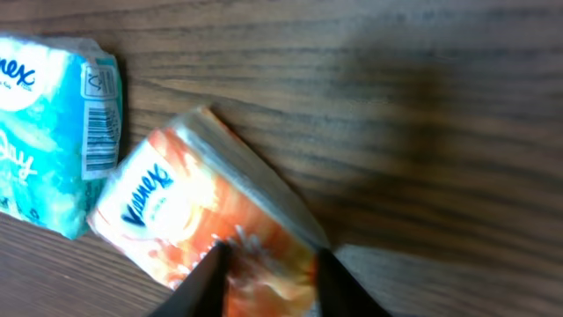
If the teal pack should be pushed away from the packet near (194, 194), do the fingers go on its left or right side in the camera image?
Options: right | left
=> right
Which horizontal direction in the camera image points from the packet near (194, 194) toward the teal pack: left or right?
Options: right | left
=> left
If the robot must leave behind whichever item appears nearer the top of the photo, which of the packet near (194, 194) or the teal pack does it take?
Options: the teal pack | the packet
=> the packet
Would the packet near (194, 194) have a bigger row number than the teal pack in an image array where row 0 is the top?
Options: yes | no
=> yes
